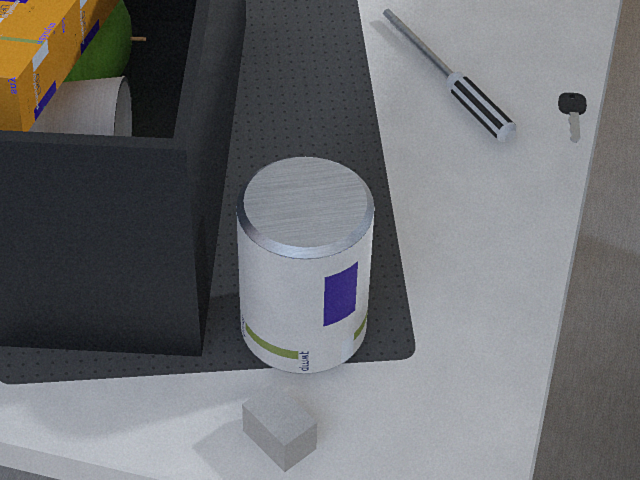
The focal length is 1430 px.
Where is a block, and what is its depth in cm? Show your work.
Position in the image: (279, 426)
Opposite edges: (251, 398), (308, 454)
Size in the image = √((308 - 251)² + (454 - 398)²) = 80 px
Real size ≈ 4.4 cm
Depth = focal length · real size / size in the image = 1430 · 4.4 / 80 = 78.7 cm
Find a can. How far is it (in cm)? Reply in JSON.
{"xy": [304, 263], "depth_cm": 74.7}
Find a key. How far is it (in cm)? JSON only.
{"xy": [573, 109], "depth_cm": 97.1}
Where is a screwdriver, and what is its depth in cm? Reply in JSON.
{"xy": [461, 87], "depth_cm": 96.7}
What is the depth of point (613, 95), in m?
2.31
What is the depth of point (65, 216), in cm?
74.6
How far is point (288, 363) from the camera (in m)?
0.81
